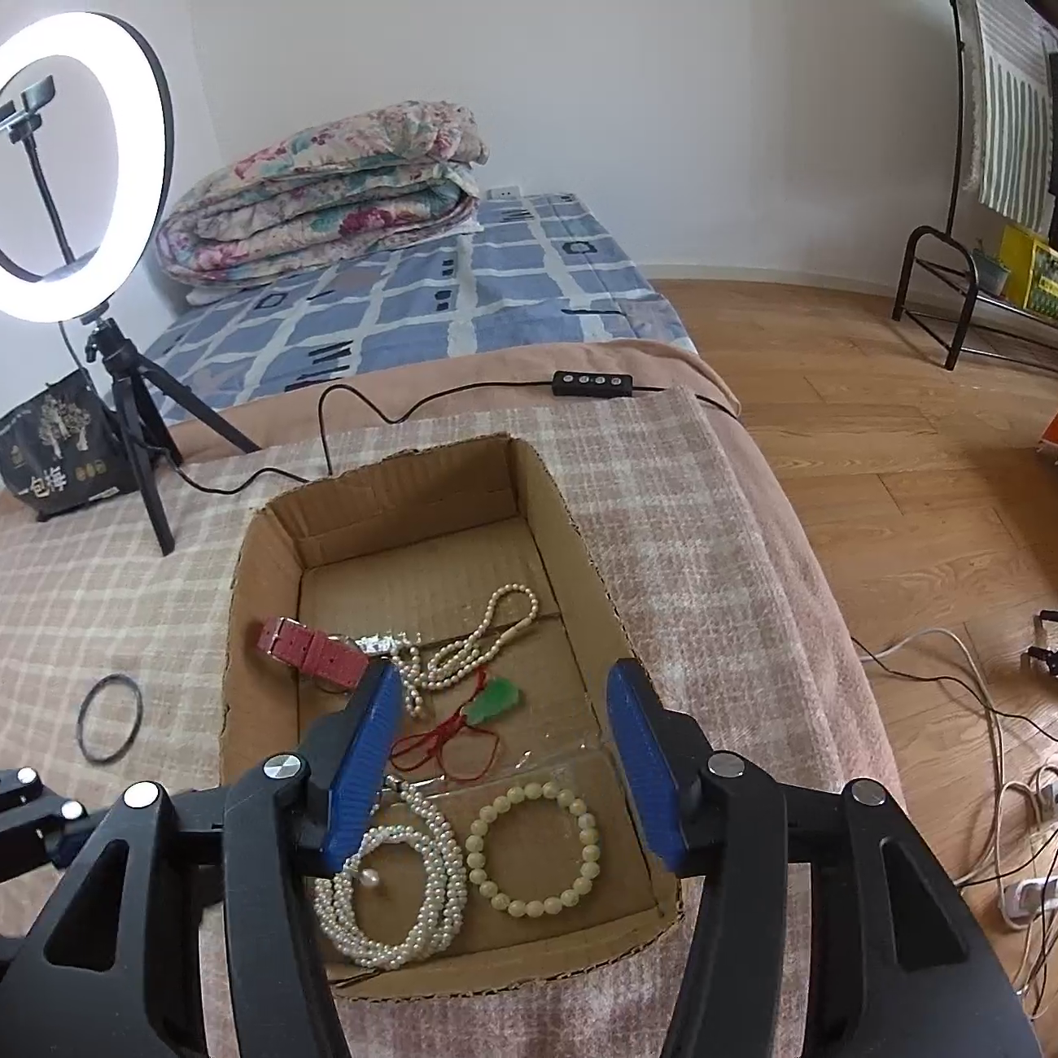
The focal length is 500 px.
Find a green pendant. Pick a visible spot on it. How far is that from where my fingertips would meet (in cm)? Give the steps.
Where the fingertips would meet: at (508, 679), depth ~ 12.9 cm
Green pendant: at (498, 696), depth ~ 23.9 cm
Forward = object depth - fingertip depth = 23.9 - 12.9 = 11.0 cm
Right of the fingertips ~ -0.4 cm
Down from the fingertips ~ 4.0 cm
Total distance = sqrt(forward**2 + right**2 + down**2) = sqrt(11.0**2 + (-0.4)**2 + 4.0**2) = 11.7 cm
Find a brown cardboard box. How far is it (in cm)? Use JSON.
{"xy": [408, 541], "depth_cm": 31.5}
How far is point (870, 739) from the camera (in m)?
0.204
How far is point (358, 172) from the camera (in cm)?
76.4
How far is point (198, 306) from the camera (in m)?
0.921
